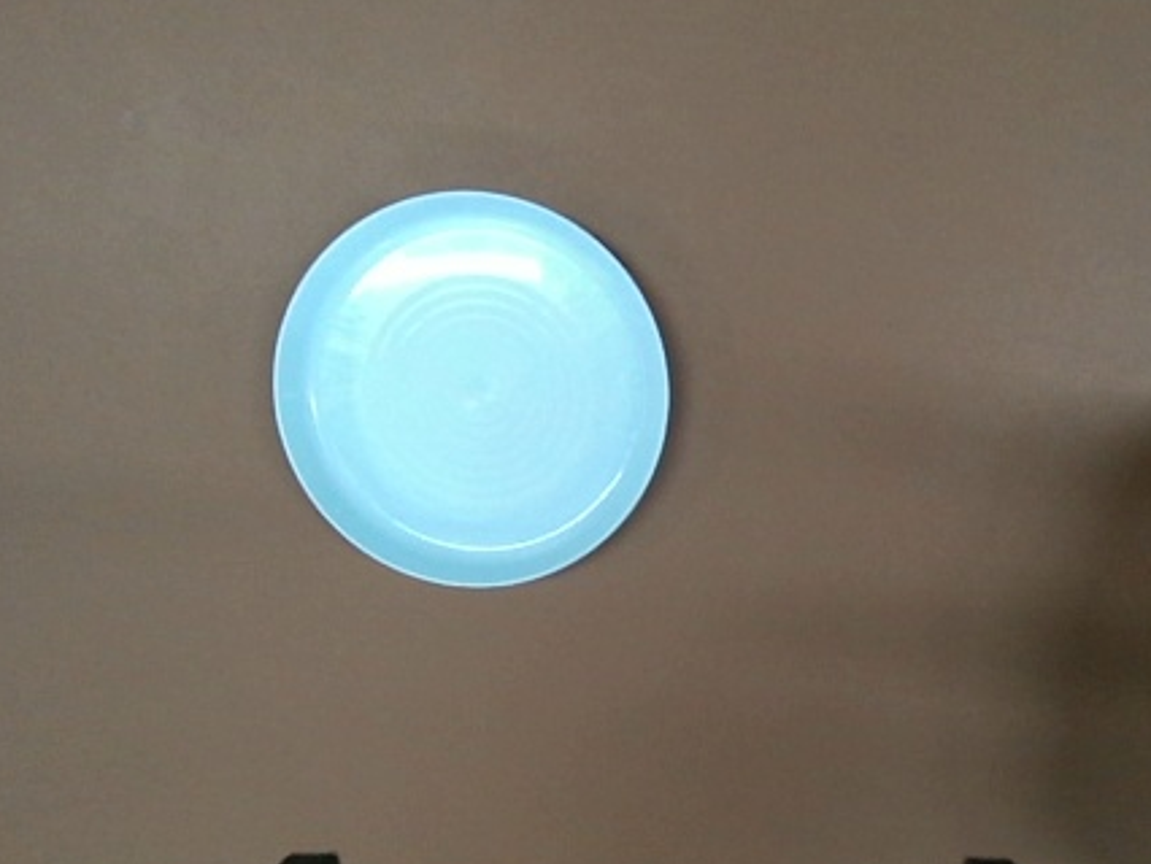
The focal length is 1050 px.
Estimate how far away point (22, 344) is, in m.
0.500
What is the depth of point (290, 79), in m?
0.482
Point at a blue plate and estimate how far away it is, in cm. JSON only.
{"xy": [471, 360], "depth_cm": 50.1}
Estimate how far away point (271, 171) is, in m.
0.489
